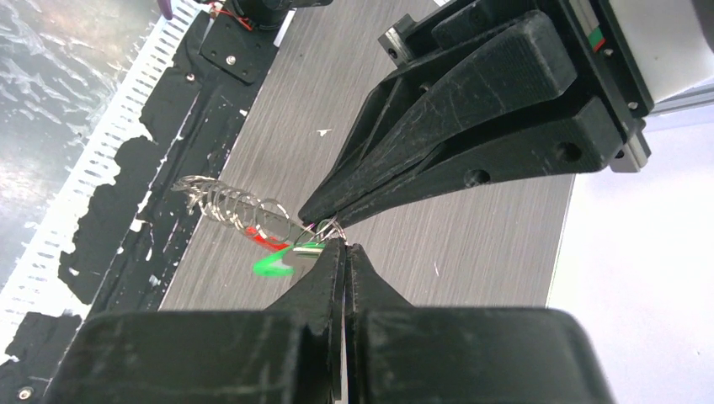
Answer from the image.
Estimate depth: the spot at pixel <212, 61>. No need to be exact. 43 centimeters
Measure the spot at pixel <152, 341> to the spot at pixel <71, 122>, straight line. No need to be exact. 43 centimeters
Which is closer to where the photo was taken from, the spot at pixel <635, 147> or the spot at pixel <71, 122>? the spot at pixel <635, 147>
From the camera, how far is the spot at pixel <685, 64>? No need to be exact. 10 centimeters
